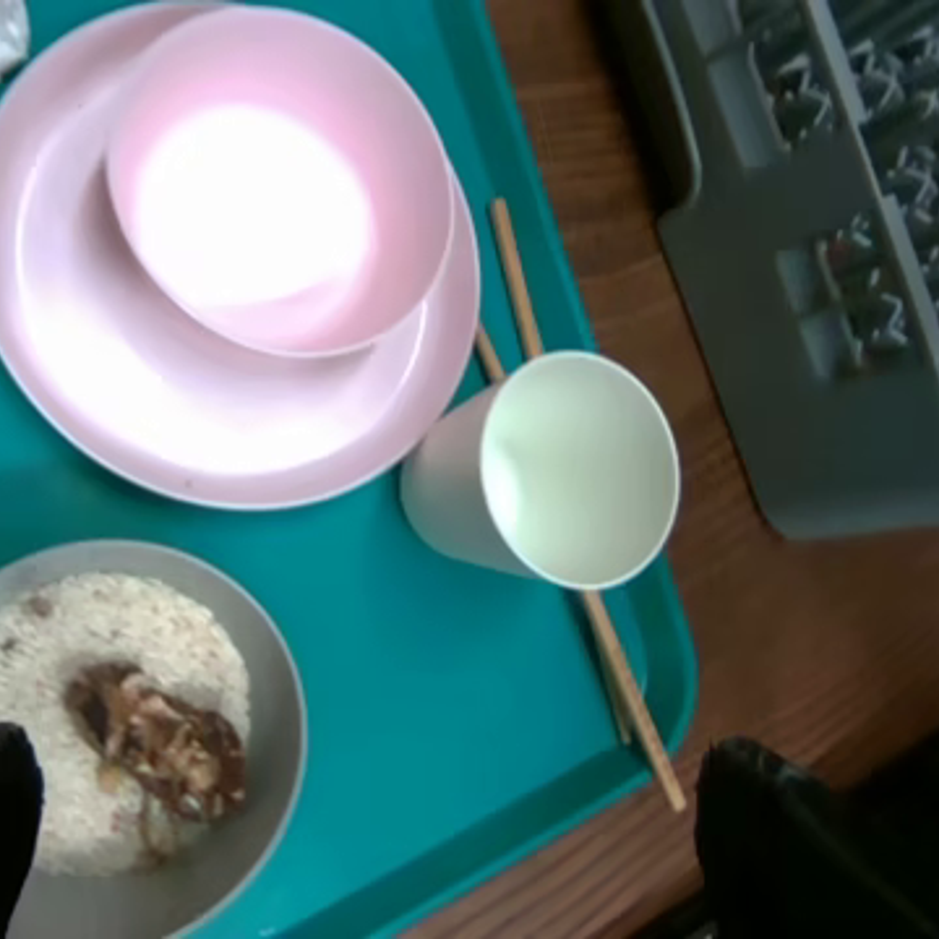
If the wooden chopstick located at (622,689) were slid sideways to the farther side edge of the photo, which edge would it reach, right or left?

left

If a hook dragged the plate located at (241,429) horizontally until it reached the nearer side edge of the picture, would it move left or right?

left

Bucketing x into two bins where bin 0 is the right half, which does the part of the plate located at (241,429) fall in, column 0 or column 1?

column 1

